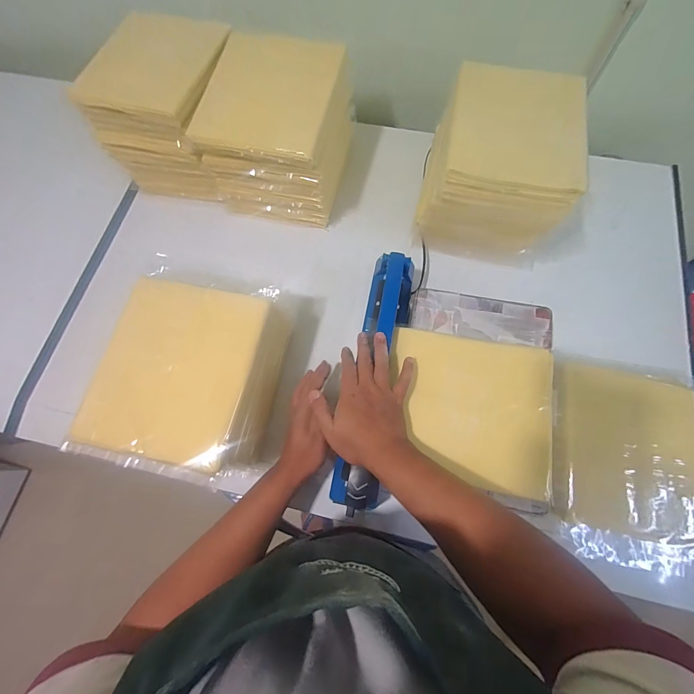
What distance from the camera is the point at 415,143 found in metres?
0.73

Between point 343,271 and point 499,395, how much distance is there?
1.177ft

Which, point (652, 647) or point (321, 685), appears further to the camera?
point (652, 647)

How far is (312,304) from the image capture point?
0.63 m

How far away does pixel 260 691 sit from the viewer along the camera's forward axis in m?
0.20

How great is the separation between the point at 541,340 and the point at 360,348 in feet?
0.90

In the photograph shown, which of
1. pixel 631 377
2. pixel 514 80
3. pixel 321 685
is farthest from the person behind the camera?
pixel 631 377

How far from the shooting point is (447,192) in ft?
1.69

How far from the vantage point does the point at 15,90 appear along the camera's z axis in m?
0.52

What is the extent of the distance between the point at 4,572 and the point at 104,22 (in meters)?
1.85

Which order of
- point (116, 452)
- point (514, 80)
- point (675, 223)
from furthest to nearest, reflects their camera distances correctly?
point (675, 223)
point (514, 80)
point (116, 452)

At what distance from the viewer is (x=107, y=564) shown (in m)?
1.55

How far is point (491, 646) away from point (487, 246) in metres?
0.55

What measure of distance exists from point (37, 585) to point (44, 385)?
1.38 meters

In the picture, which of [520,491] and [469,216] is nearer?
[520,491]

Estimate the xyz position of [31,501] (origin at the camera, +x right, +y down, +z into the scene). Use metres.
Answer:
(-1.283, 0.627, 1.378)

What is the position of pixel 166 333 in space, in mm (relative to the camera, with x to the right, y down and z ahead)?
(-253, -20, 474)

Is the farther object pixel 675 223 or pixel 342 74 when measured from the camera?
pixel 675 223

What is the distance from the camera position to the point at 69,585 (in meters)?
1.46

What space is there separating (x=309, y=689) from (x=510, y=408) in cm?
37.8

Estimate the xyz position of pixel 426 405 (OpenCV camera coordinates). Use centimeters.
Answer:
(11.0, 8.1, 46.8)

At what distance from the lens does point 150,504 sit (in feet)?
5.54

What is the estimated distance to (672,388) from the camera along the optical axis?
53.4cm
